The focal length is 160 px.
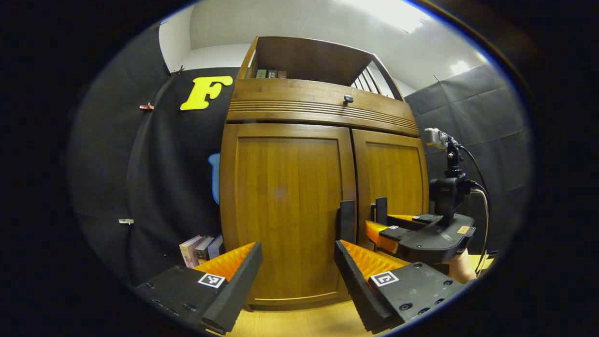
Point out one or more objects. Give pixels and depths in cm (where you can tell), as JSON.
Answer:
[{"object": "wooden floor", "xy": [302, 323]}, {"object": "round knob", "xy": [348, 98], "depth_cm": 34.0}]

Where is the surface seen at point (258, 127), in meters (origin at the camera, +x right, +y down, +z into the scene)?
(-0.085, -0.097, 0.306)

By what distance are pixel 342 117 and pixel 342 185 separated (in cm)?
18.5

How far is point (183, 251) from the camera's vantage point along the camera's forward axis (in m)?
0.299

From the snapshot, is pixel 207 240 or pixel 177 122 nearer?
pixel 207 240

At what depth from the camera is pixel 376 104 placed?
38.4cm

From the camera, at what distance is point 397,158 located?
14.15 inches

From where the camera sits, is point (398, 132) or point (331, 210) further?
point (398, 132)

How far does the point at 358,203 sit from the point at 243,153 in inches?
10.77

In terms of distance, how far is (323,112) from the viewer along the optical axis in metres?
0.341

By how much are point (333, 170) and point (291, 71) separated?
0.731m

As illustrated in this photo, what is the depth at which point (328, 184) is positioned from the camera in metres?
0.316

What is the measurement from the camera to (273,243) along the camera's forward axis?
27.6 cm

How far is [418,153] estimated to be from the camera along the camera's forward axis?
1.244ft

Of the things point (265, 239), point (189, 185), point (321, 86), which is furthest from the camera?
point (189, 185)

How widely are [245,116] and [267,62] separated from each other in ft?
1.911

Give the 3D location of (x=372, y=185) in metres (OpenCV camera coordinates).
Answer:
(0.171, 0.044, 0.332)

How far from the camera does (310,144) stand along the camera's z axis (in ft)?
1.057
